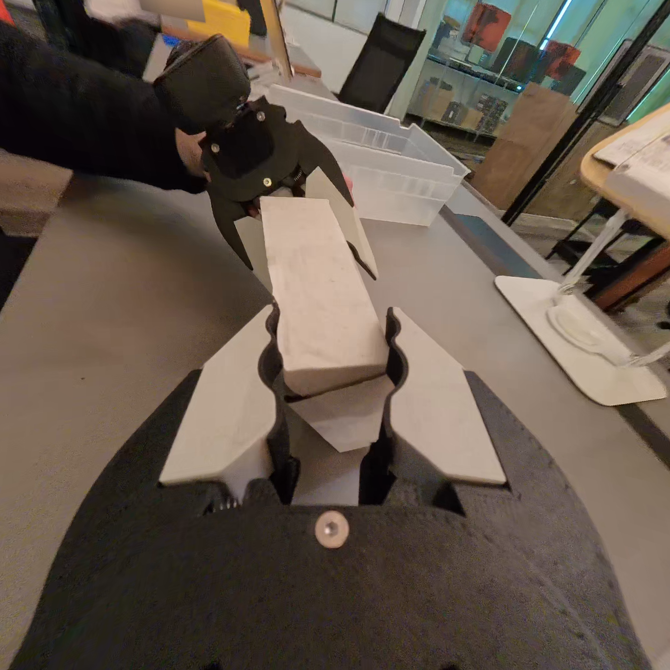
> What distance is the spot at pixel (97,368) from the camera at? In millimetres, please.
~205 millimetres
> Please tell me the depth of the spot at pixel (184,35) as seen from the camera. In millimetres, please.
~1268 millimetres
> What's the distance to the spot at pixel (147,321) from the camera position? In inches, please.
~9.4 inches
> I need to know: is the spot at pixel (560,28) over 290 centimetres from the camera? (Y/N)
Y
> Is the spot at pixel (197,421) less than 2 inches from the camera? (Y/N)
N
